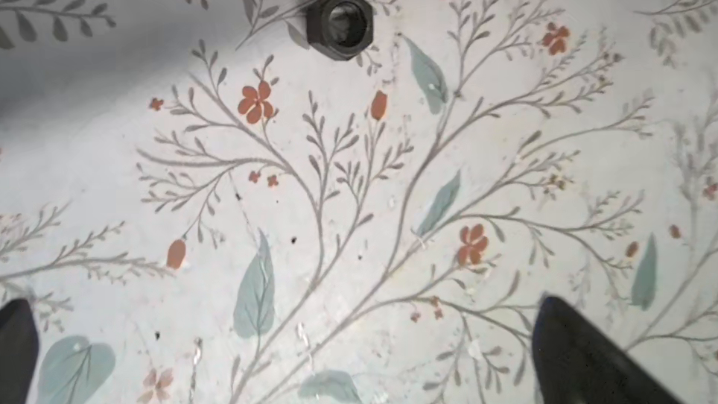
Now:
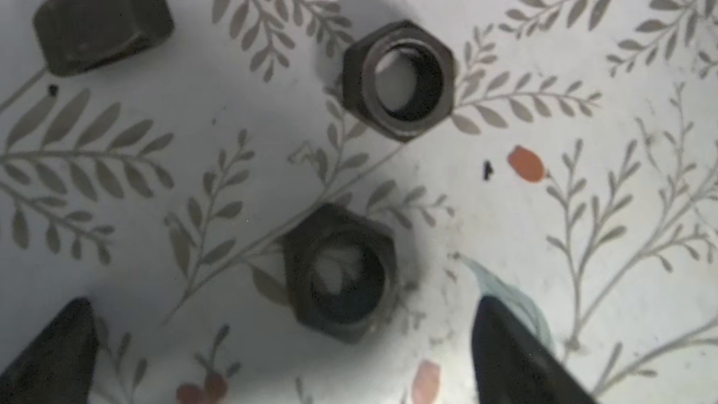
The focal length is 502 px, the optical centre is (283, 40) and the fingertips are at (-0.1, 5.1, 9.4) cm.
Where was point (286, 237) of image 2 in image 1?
[308, 8]
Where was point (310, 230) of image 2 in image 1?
out of view
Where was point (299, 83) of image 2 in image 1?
out of view
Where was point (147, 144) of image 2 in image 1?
out of view
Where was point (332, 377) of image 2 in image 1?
[329, 93]
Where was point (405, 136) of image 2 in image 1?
out of view
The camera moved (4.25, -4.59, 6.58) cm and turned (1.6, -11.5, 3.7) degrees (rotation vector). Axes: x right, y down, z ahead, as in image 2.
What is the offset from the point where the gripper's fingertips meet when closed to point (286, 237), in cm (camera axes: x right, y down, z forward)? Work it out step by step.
In image 1: (308, 8)
Lens distortion: small
Corrected for the turn = (308, 8) rotated by (-1.6, 11.5, -3.7) degrees = (409, 16)
Disparity in y = 16 - 237 = -221 px
Pixels from centre = 16 - 40 = -24 px
Depth = (focal length * move down - pixels from centre * move ahead) / disparity = (502 * (-4.59) - (-24) * 6.58) / (-221) = (-2304.18 - (-157.92)) / (-221) = -2146.26 / (-221) = 9.7 cm
Right of the camera: about 0.1 cm
Down from the camera: about 3.6 cm
From the fingertips = (right, down, depth) - fingertips = (0.1, 3.6, 9.7) - (-0.1, 5.1, 9.4) = (0.2, -1.5, 0.3) cm
Is that point where the fingertips would close? maybe
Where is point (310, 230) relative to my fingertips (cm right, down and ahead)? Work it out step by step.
In image 1: out of view, so can't triangulate
Depth by eye: about 9.9 cm
Right of the camera: about 0.5 cm
Down from the camera: about 3.5 cm
From the fingertips = (right, down, depth) - fingertips = (0.5, 3.5, 9.9) - (-0.1, 5.1, 9.4) = (0.6, -1.6, 0.5) cm
Is that point where the fingertips would close? maybe
